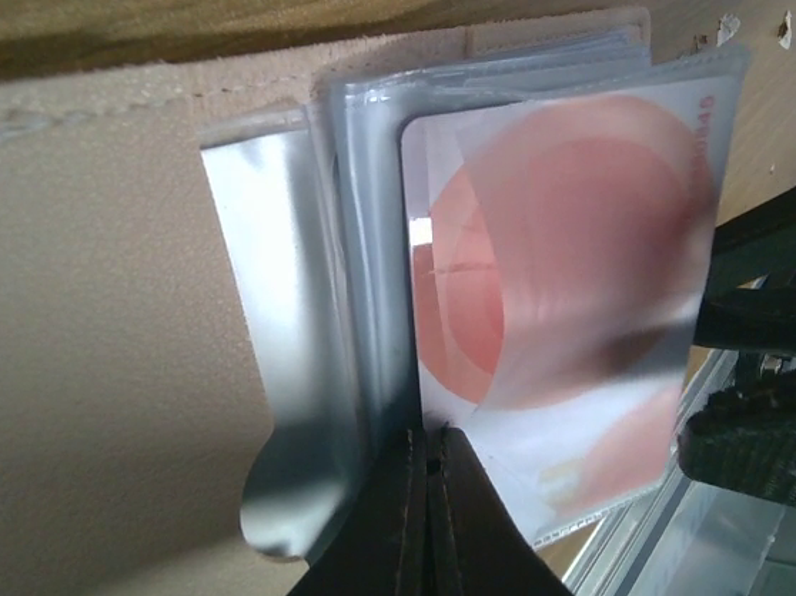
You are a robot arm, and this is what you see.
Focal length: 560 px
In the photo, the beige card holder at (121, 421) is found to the left of the gripper.
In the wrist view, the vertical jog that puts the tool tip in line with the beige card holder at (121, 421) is 3.0 cm up.
